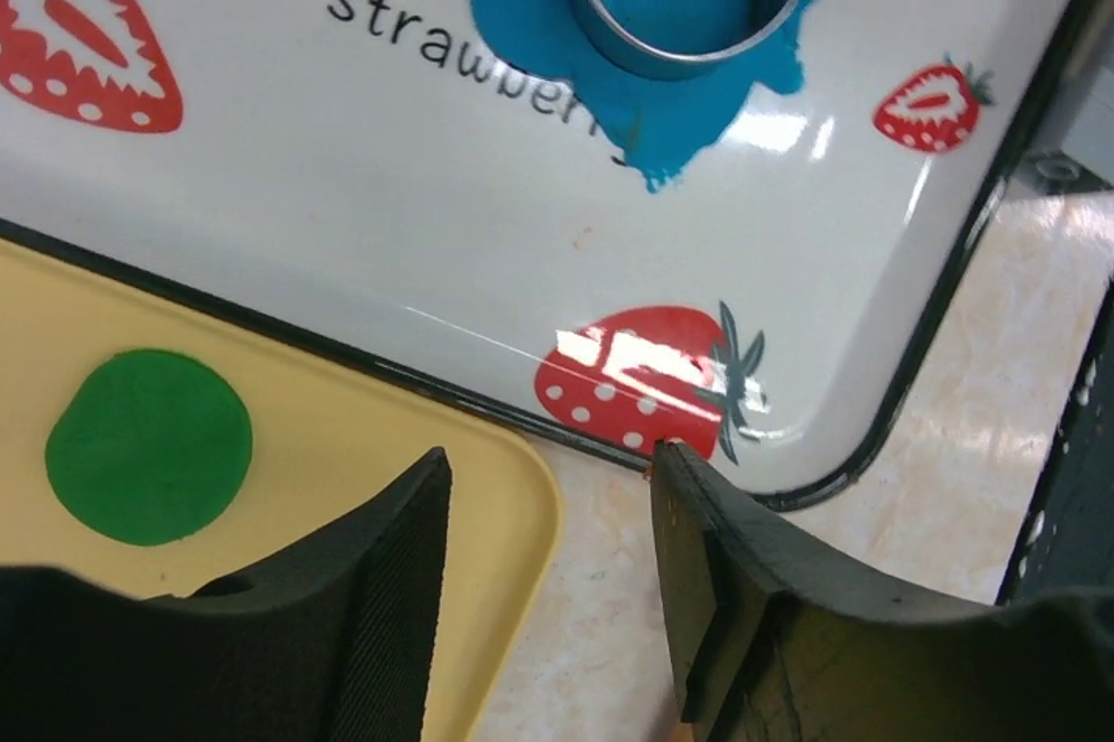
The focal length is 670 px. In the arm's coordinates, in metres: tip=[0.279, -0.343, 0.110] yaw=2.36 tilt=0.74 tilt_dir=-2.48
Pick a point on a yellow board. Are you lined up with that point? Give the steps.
Yellow board: pixel (28, 319)
Going straight down, the gripper lands at: (532, 394)
Gap right in the picture ≈ -0.160 m
Gap up in the picture ≈ 0.027 m
Picture right, in the arm's axes = (cos(yaw), sin(yaw)) = (cos(2.36), sin(2.36)) = (-0.710, 0.704)
Picture up, in the arm's axes = (-sin(yaw), cos(yaw)) = (-0.704, -0.710)
Move = gap right * picture right + gap up * picture up = -0.160 * (-0.710, 0.704) + 0.027 * (-0.704, -0.710) = (0.095, -0.132) m
New position = tip + move = (0.279, -0.343) + (0.095, -0.132) = (0.374, -0.475) m
Distance to move = sqrt(0.095^2 + (-0.132)^2) = 0.163 m
Lined up (within 0.02 m)? 0.163 >= 0.02, so no
